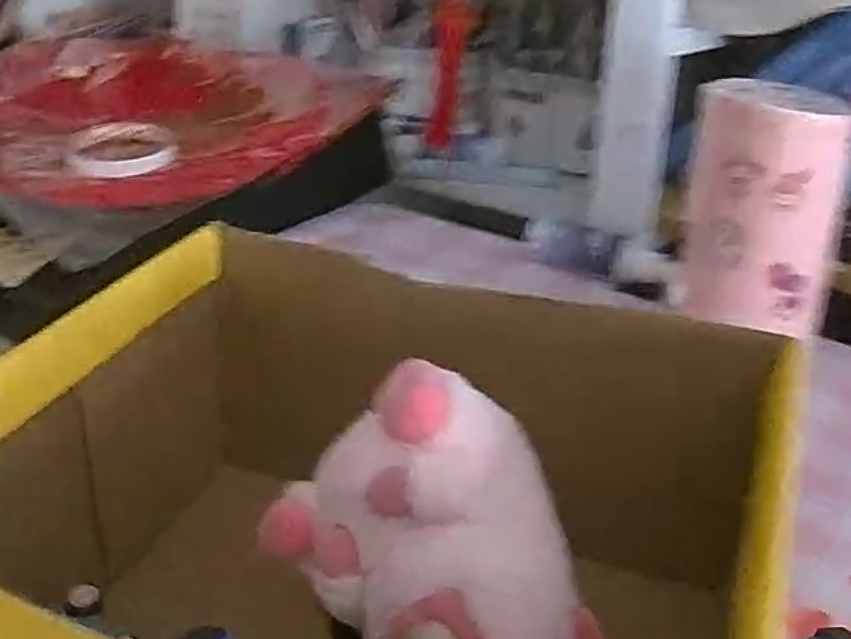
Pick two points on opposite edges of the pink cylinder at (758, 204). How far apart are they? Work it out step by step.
Actual span ≈ 8.6 cm
Opposite edges: (688, 194), (842, 218)
Apparent span = √((842 - 688)² + (218 - 194)²) = 156 px
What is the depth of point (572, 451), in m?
0.379
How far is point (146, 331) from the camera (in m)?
0.351
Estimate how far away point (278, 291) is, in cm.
38.7
